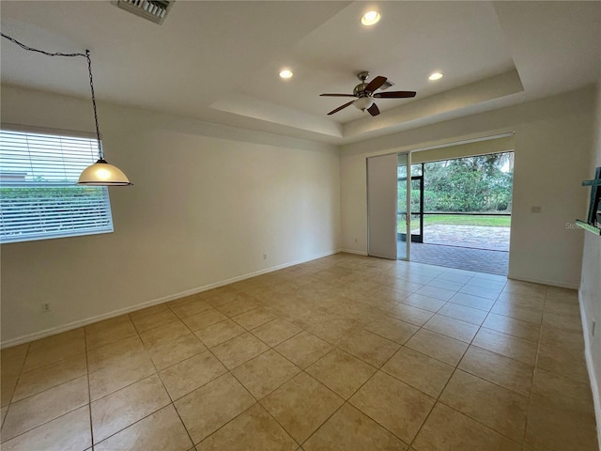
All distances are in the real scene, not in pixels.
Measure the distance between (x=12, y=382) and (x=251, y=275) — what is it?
306 centimetres

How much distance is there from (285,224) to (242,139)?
1.91 metres

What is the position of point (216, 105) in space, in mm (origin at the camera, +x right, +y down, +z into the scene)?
(-1223, -1743, 3479)

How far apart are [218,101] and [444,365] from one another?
4149mm

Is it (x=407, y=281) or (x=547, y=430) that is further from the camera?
(x=407, y=281)

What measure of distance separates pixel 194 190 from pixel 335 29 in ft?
9.57

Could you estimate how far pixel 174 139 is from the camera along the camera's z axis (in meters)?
3.66

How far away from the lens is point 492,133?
3975mm

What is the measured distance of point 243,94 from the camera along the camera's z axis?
12.3 ft

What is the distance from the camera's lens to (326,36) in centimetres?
244

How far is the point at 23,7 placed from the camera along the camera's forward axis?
1603 mm

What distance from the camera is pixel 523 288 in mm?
3615

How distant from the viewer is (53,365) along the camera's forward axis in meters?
2.32

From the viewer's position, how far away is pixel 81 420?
1.70 metres

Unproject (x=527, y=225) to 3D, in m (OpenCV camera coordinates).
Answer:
(3.59, 0.01, 3.78)

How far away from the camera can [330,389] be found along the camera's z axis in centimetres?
187

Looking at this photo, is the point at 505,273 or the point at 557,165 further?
the point at 505,273

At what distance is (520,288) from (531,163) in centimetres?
192

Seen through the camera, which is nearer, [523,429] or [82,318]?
[523,429]

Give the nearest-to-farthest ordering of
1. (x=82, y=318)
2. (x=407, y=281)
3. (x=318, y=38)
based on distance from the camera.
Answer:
(x=318, y=38)
(x=82, y=318)
(x=407, y=281)

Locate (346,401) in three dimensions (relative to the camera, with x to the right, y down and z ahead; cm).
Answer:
(34, 129, 175)

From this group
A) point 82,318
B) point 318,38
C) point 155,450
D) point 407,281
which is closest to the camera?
point 155,450

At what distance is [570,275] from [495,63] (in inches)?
126
